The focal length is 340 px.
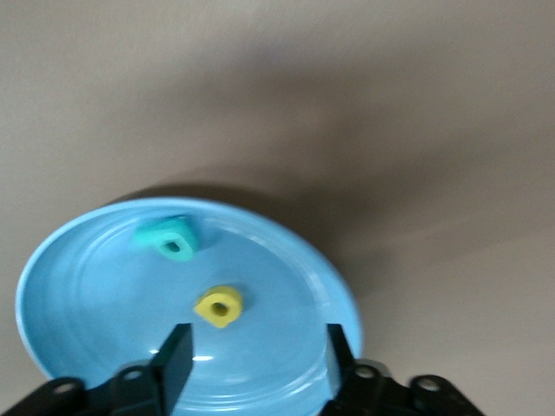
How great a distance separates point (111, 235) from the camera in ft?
0.586

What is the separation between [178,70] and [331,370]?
146mm

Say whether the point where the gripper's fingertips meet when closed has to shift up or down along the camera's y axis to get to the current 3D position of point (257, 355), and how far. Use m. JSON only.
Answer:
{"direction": "down", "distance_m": 0.033}

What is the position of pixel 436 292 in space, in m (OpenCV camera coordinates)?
(0.097, 0.050, 0.208)

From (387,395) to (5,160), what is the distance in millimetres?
204

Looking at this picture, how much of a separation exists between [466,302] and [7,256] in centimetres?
28.2

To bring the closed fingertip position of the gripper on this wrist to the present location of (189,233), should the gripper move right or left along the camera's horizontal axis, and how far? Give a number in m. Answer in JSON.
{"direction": "left", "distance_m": 0.038}

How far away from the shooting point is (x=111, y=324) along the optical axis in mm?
209

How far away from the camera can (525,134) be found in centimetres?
16.3

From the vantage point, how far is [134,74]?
5.97 inches

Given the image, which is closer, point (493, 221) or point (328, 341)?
point (328, 341)

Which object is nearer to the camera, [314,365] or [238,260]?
[238,260]

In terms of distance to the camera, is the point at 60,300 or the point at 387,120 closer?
the point at 387,120

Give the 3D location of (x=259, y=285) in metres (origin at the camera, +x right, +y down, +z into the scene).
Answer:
(-0.012, 0.043, 0.196)

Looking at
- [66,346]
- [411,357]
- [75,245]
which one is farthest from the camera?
[411,357]

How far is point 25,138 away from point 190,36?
9.8 centimetres

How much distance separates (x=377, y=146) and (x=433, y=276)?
0.091 m

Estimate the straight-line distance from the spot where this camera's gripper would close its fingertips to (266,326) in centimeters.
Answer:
4.6

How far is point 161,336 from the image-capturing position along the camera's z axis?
21.5 cm

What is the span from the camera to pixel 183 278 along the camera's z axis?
0.639 ft

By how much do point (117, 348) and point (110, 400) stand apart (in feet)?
0.436

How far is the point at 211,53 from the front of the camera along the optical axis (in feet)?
0.484

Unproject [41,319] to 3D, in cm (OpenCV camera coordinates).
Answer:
(-14.0, 6.3, 19.5)

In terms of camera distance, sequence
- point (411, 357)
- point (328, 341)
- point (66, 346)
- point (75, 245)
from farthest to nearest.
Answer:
point (411, 357) → point (66, 346) → point (75, 245) → point (328, 341)

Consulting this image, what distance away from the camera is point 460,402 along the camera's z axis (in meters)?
0.095

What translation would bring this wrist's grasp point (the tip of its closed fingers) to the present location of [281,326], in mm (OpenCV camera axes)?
(11, 9, 45)

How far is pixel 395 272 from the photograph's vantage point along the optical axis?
0.201 meters
